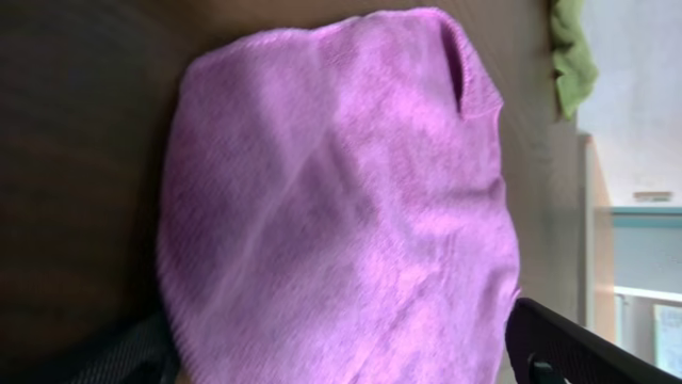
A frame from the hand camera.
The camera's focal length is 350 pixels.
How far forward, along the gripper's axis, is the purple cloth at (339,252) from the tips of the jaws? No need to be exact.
About 0.05 m, forward only.
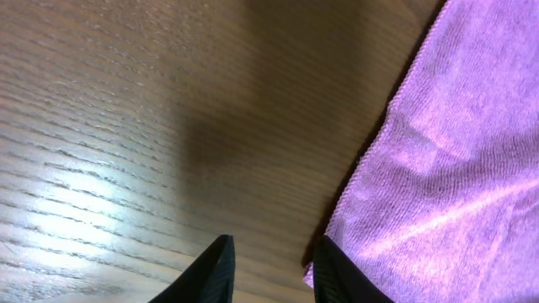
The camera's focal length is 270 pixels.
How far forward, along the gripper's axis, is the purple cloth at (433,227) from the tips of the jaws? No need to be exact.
About 0.07 m, forward only.
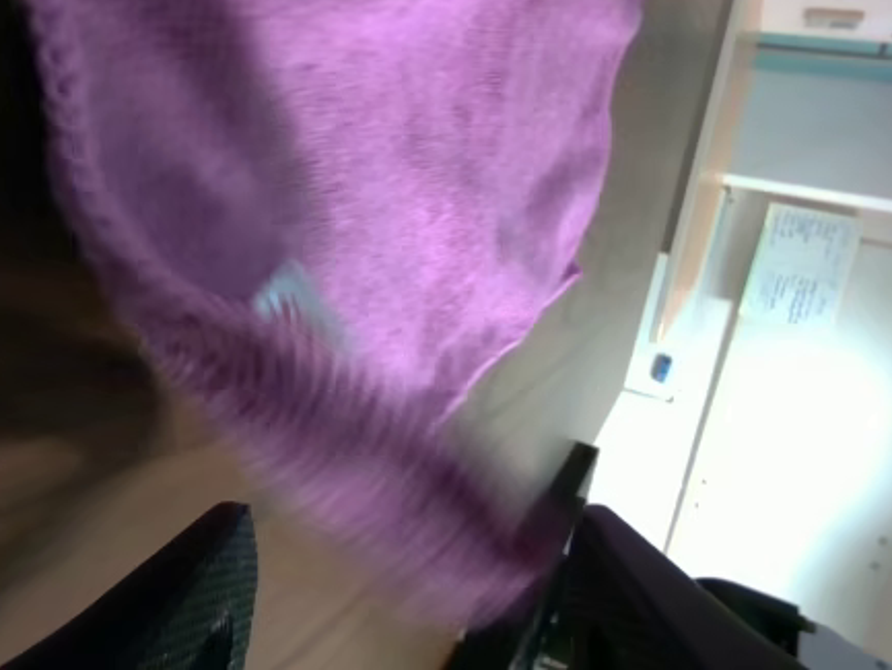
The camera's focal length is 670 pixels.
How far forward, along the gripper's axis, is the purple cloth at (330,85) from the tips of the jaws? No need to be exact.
About 0.05 m, forward only.
